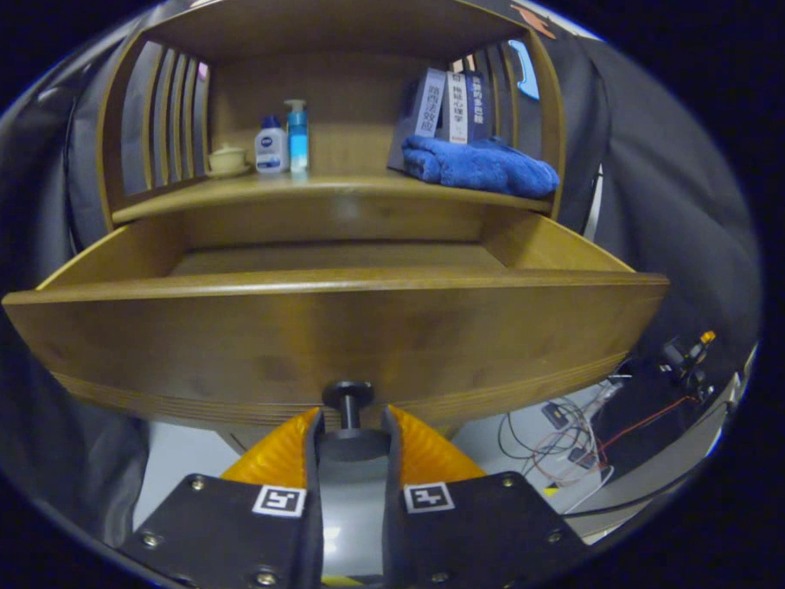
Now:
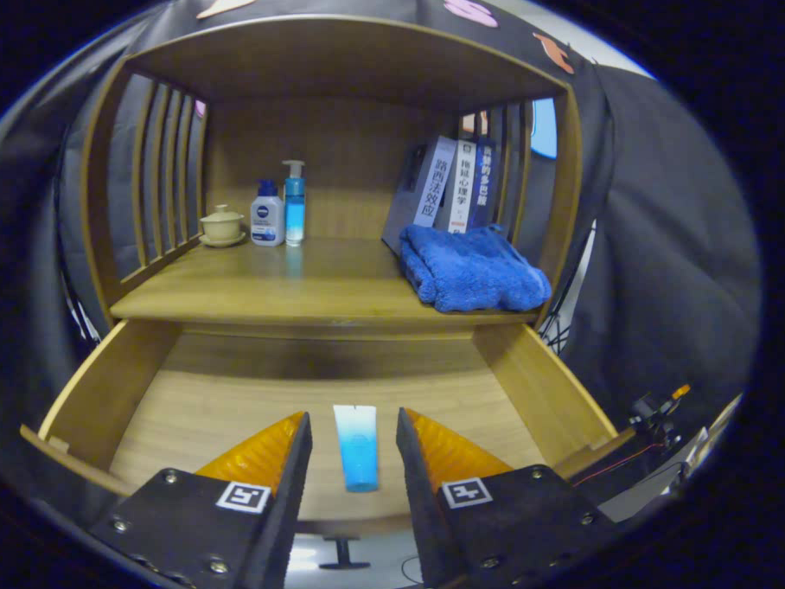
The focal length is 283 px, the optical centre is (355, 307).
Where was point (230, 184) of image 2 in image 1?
[234, 128]
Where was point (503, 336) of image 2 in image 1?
[516, 231]
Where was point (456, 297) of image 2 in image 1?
[460, 169]
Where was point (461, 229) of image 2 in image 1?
[462, 142]
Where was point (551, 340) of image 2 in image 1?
hidden
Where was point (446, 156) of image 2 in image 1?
[437, 83]
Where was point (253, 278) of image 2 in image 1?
[258, 182]
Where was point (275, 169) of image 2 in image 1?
[277, 111]
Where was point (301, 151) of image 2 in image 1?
[301, 95]
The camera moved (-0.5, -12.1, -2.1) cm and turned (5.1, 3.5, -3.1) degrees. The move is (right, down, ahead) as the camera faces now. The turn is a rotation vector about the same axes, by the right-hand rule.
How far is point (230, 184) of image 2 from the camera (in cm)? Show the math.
Match in image 1: (234, 128)
Lens distortion: too large to triangulate
Estimated depth: about 48.5 cm
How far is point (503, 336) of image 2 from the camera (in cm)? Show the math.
Match in image 1: (516, 231)
Lens distortion: too large to triangulate
Estimated depth: about 36.7 cm
